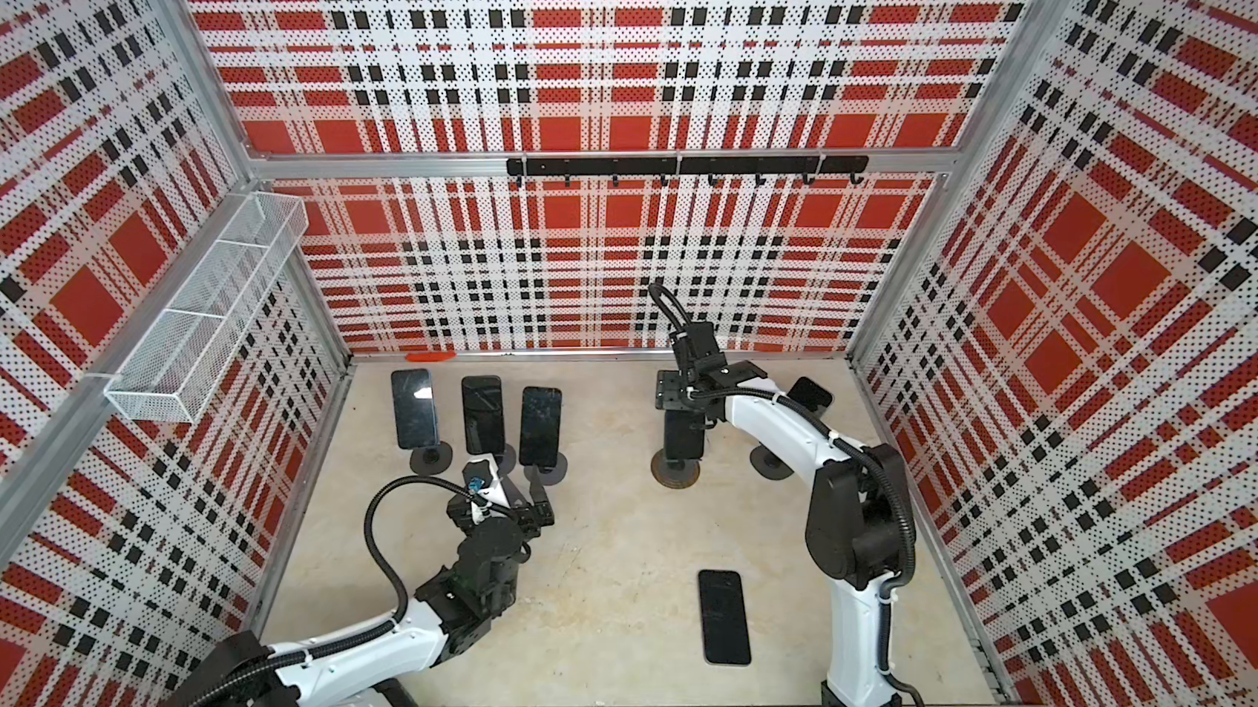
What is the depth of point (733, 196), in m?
0.992
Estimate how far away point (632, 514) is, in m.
0.979
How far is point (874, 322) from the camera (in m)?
1.159
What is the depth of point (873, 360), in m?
1.217
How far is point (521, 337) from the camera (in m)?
1.271
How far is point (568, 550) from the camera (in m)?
0.939
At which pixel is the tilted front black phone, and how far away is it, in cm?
(725, 631), 84.3 cm
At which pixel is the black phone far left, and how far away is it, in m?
(407, 383), 0.994 m
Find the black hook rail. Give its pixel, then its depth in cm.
(807, 166), 89.4 cm
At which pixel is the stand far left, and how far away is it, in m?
(432, 461), 1.041 m
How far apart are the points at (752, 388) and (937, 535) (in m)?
0.603
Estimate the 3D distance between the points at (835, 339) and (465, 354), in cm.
85.6
